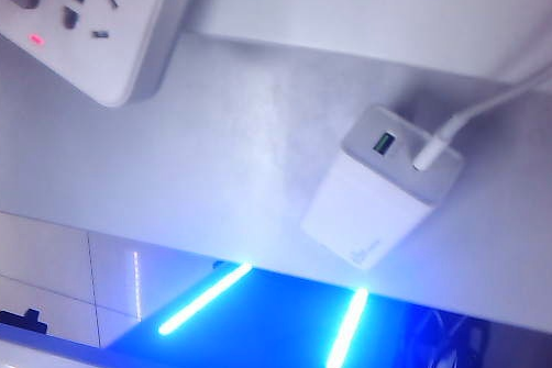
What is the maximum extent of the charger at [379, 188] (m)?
about 0.069 m
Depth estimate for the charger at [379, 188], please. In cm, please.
about 19.7 cm
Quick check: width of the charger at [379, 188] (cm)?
about 4.1 cm
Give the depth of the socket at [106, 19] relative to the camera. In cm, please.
about 18.8 cm
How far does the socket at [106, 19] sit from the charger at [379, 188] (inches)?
about 4.8 in
